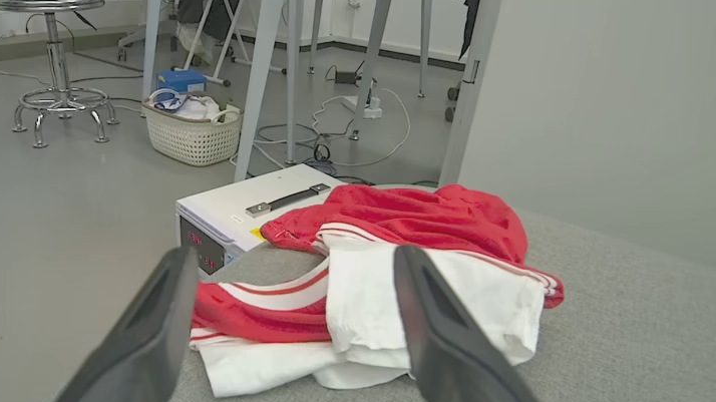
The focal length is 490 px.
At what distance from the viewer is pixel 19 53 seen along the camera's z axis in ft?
8.018

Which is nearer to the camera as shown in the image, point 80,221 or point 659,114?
point 659,114

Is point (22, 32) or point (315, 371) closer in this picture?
point (315, 371)

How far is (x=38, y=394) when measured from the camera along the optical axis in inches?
25.79

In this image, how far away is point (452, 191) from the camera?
1.629ft

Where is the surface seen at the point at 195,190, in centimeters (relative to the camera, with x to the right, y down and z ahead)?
(-44.8, -3.0, 130.0)

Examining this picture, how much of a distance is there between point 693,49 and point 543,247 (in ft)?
1.168

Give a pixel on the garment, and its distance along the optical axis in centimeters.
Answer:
[363,294], 28.9 centimeters

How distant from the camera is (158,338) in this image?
0.073 meters

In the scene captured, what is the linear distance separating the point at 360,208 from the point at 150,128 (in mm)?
1202

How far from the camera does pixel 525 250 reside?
44.0cm

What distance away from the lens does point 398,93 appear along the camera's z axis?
2.443 metres

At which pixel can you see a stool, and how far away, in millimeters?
[54, 56], 1405 millimeters

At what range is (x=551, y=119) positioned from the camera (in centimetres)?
74.2

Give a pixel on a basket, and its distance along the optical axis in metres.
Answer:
(196, 129), 1.363 metres

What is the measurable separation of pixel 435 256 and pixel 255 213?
1.889 ft

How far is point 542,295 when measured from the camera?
0.999 ft

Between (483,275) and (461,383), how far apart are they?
25.1 centimetres

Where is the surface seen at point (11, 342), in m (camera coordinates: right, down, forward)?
(-0.593, 0.243, 0.739)

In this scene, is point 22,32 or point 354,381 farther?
point 22,32
